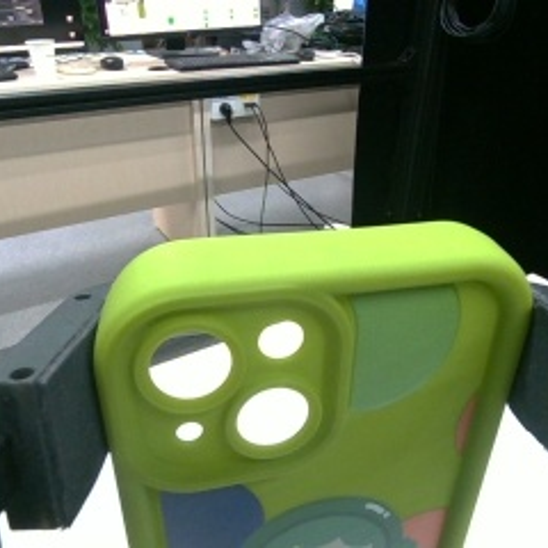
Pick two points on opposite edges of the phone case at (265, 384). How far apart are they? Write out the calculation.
True span ~ 7.2 cm
Opposite edges: (99, 384), (510, 384)
Apparent span = 510 - 99 = 411 px
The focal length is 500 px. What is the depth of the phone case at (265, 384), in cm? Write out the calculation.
Distance = focal length * true span / apparent span = 500 * 7.2 / 411 = 8.8 cm
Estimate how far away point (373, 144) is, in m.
1.403
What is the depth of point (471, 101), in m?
1.289
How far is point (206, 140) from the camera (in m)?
1.611
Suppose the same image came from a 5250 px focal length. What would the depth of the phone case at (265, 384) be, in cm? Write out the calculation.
Distance = focal length * true span / apparent span = 5250 * 7.2 / 411 = 92.0 cm
